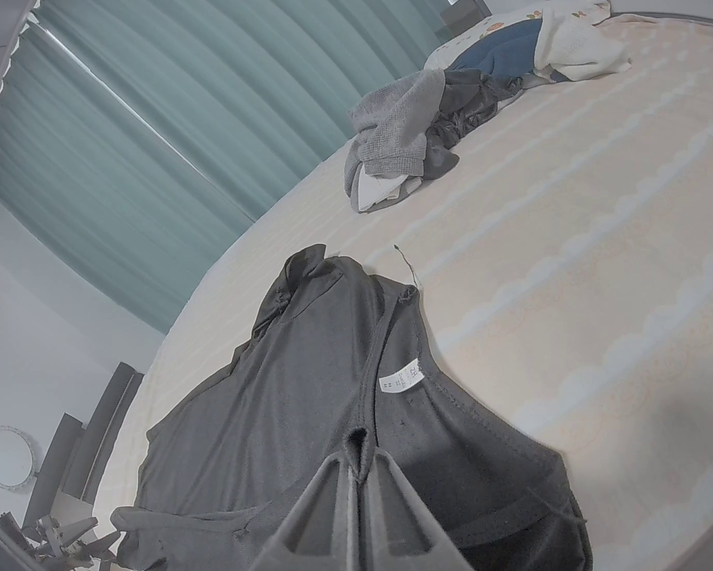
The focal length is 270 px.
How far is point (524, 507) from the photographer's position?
7.8cm

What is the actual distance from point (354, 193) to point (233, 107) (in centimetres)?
136.3

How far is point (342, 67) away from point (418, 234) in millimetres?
1447

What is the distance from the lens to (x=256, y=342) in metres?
0.348

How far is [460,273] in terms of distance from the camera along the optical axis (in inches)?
8.25

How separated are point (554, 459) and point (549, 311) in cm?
8.6

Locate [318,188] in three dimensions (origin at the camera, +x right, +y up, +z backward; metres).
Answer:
(-0.113, 0.293, -0.787)

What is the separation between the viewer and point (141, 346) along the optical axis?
6.609ft

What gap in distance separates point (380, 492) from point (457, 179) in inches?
13.09

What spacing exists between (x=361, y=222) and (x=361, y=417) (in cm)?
29.4

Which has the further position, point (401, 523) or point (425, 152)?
point (425, 152)

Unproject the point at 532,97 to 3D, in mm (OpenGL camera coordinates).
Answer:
(278, 307, -338)

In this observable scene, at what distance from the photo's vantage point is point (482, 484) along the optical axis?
0.100 metres

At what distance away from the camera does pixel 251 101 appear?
126.4 cm

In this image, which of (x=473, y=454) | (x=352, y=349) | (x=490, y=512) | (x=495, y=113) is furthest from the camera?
(x=495, y=113)

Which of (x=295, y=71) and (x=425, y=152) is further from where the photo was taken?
(x=295, y=71)

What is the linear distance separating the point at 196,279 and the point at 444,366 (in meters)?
2.208

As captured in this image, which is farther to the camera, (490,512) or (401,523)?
(490,512)

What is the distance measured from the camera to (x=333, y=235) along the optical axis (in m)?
0.436

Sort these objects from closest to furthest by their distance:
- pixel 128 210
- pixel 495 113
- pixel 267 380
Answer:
pixel 267 380, pixel 495 113, pixel 128 210

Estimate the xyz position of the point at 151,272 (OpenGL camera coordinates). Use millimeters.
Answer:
(-1645, 142, -1833)

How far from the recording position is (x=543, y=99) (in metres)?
0.312

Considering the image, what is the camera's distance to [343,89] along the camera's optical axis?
4.213 feet
